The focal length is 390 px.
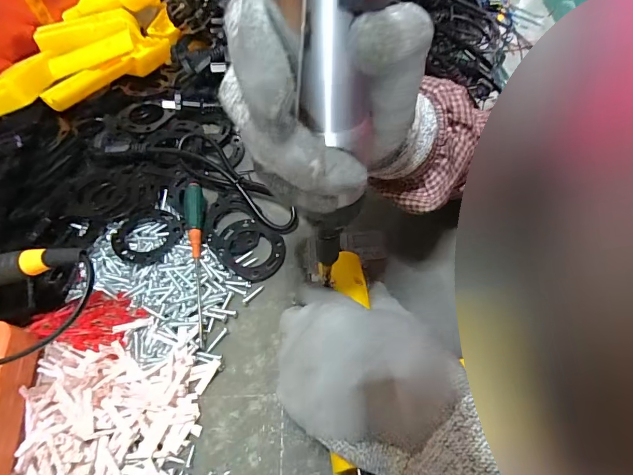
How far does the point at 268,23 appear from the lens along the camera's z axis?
136 millimetres

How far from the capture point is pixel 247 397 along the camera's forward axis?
0.283 metres

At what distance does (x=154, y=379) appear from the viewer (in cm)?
28.2

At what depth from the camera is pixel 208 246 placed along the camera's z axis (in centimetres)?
34.3

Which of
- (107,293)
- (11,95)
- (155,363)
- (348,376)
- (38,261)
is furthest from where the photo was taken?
(11,95)

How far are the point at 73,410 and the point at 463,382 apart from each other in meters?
0.247

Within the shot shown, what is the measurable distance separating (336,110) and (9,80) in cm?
38.0

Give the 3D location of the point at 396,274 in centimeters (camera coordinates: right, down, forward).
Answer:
(6.6, 3.1, 32.5)

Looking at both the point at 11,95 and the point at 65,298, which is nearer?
the point at 65,298

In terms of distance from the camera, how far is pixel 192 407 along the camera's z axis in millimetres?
278

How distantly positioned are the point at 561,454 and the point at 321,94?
271mm

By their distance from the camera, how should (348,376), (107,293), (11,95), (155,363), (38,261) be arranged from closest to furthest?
1. (348,376)
2. (38,261)
3. (155,363)
4. (107,293)
5. (11,95)

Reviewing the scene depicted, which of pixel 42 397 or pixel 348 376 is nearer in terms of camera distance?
pixel 348 376

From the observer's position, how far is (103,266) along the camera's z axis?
0.333m

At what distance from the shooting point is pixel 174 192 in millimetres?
369

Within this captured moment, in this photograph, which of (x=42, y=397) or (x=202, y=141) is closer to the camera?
(x=42, y=397)

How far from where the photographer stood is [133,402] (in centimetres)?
27.0

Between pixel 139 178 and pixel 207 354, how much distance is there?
0.626ft

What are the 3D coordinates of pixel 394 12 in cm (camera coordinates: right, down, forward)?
(2.8, -8.0, 13.8)

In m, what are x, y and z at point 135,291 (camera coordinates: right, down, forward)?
(-0.147, 0.044, 0.317)

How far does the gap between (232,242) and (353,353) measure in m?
0.173

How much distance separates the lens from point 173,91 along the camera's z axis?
1.407ft

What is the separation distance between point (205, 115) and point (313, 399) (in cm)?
32.9
